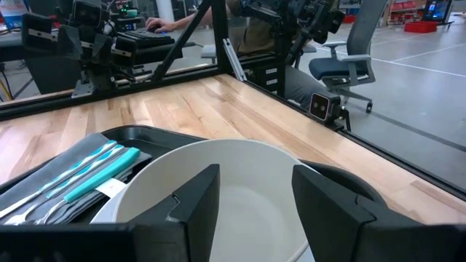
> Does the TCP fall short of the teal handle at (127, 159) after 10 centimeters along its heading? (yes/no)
yes
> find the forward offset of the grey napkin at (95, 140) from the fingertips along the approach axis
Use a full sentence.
The remaining forward travel before the fingers are even with the grey napkin is 27.0 centimeters.
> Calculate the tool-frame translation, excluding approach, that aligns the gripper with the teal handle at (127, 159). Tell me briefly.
Go 16.5 centimeters to the left and 9.5 centimeters down.
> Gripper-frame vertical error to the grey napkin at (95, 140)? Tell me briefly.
You'd move 9.2 centimeters down.
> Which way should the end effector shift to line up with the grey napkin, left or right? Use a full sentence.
For alignment with the grey napkin, the direction of travel is left.
